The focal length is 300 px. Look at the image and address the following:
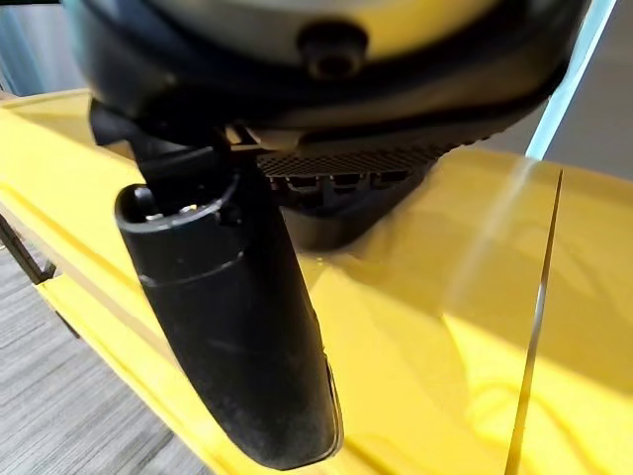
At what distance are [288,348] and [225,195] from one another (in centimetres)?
3.5

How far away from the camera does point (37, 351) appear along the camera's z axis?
0.814 meters

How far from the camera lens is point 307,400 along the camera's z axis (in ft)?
0.236

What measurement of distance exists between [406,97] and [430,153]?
19mm

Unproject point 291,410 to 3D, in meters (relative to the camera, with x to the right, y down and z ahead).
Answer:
(-0.006, 0.038, 0.070)

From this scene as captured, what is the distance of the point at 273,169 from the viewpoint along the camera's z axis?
7.0cm

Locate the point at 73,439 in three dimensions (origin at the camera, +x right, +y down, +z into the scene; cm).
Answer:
(-54.3, 43.1, 65.9)

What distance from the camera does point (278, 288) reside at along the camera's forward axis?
0.201 feet

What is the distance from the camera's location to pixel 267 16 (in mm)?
42

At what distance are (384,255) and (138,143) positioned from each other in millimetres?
216

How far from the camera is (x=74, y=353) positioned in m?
0.814

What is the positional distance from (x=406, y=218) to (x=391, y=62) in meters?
0.260

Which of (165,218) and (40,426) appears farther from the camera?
(40,426)

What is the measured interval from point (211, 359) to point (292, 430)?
29 mm

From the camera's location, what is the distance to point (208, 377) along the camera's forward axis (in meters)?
0.063

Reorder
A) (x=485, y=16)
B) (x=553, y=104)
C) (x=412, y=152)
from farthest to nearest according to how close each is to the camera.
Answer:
1. (x=553, y=104)
2. (x=412, y=152)
3. (x=485, y=16)

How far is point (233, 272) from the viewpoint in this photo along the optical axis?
0.056 meters

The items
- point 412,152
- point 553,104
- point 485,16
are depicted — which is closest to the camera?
point 485,16

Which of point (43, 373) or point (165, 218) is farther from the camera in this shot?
point (43, 373)

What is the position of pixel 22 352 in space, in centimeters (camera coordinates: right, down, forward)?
(-81.1, 29.1, 81.1)

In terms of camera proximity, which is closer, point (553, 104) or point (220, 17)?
point (220, 17)

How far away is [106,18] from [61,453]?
927 millimetres

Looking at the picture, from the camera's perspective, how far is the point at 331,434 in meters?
0.082
